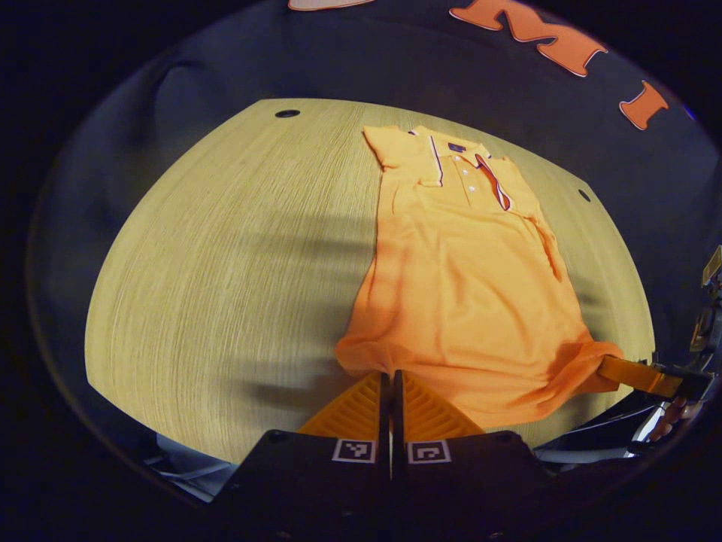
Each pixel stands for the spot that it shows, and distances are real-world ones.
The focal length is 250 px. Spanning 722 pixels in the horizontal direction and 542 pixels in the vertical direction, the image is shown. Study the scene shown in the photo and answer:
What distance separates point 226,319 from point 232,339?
23 millimetres

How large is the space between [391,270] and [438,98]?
1.891 ft

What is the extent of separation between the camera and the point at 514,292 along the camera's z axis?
0.243 meters

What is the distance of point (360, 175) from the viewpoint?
1.071 ft

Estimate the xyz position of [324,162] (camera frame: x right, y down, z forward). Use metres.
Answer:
(-0.061, -0.191, 0.336)

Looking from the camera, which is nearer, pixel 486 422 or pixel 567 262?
pixel 486 422

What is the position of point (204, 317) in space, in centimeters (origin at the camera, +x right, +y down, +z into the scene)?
(-15.5, 4.9, 19.6)

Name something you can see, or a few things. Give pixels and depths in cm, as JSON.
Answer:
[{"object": "wooden table", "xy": [232, 263], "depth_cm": 23.0}, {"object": "orange polo shirt", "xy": [465, 278], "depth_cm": 24.7}]

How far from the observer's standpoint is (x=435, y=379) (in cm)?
18.3

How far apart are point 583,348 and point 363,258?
0.308 metres

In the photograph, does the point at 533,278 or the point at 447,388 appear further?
the point at 533,278

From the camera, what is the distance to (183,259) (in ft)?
0.736

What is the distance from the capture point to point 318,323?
0.687 feet

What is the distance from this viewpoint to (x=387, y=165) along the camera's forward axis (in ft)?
1.105

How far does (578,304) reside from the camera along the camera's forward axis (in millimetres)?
244

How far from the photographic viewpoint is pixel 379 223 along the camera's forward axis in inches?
10.94

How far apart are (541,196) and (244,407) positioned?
629 mm
